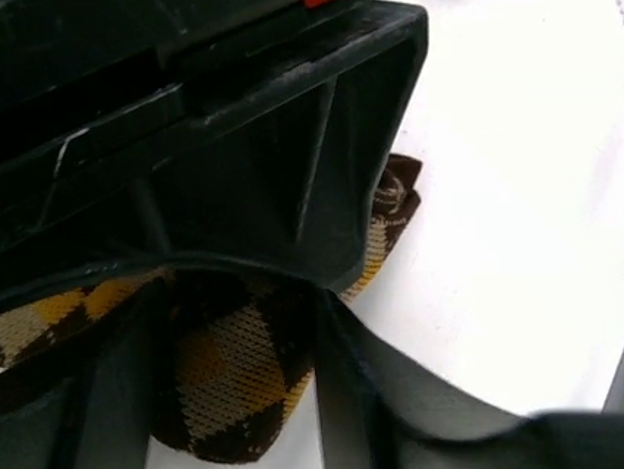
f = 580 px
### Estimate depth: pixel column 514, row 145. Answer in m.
The distance between the lens and pixel column 514, row 145 is 0.226 m.

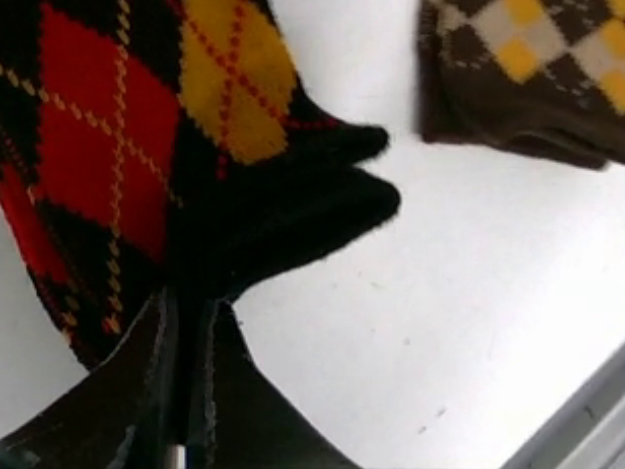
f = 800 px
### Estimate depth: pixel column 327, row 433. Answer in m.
The distance between the lens and pixel column 327, row 433 is 0.221 m.

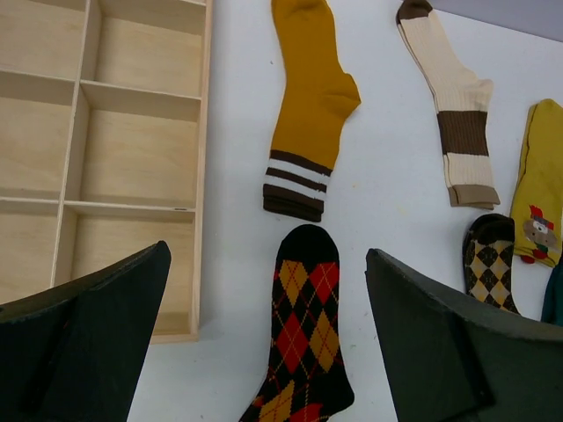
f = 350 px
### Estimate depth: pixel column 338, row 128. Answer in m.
The distance between the lens and pixel column 338, row 128 is 0.422 m.

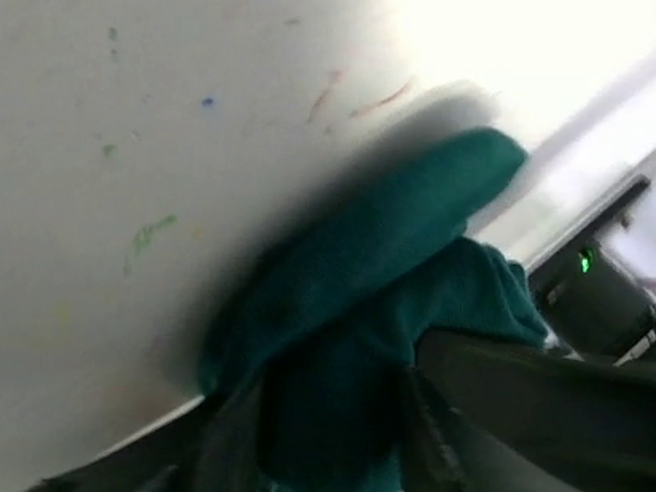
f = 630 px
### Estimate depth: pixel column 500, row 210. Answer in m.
The distance between the lens and pixel column 500, row 210 is 0.223 m.

